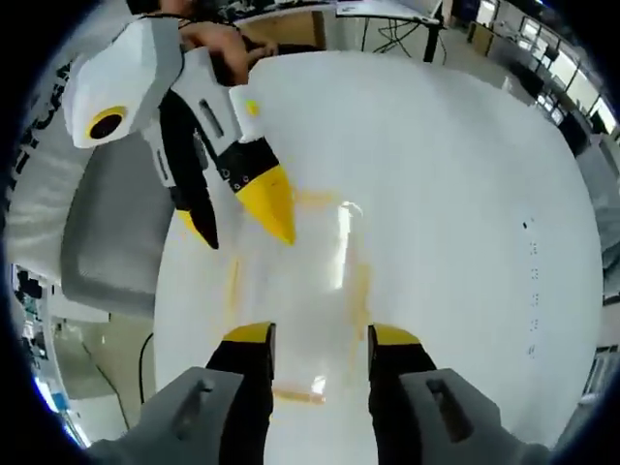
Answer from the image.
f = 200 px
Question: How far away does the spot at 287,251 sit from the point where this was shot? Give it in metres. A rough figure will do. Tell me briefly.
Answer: Seen from the camera, the spot at 287,251 lies at a depth of 0.24 m.

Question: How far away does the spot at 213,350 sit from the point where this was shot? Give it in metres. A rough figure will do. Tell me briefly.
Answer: Seen from the camera, the spot at 213,350 lies at a depth of 0.21 m.

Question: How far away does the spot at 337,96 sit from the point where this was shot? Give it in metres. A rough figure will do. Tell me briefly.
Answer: Seen from the camera, the spot at 337,96 lies at a depth of 0.32 m.

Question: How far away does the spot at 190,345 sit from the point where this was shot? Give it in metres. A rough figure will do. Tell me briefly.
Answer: Seen from the camera, the spot at 190,345 lies at a depth of 0.21 m.

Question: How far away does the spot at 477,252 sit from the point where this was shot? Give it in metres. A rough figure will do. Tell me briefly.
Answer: Seen from the camera, the spot at 477,252 lies at a depth of 0.21 m.

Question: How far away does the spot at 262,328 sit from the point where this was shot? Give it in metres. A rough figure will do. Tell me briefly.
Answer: Seen from the camera, the spot at 262,328 lies at a depth of 0.10 m.

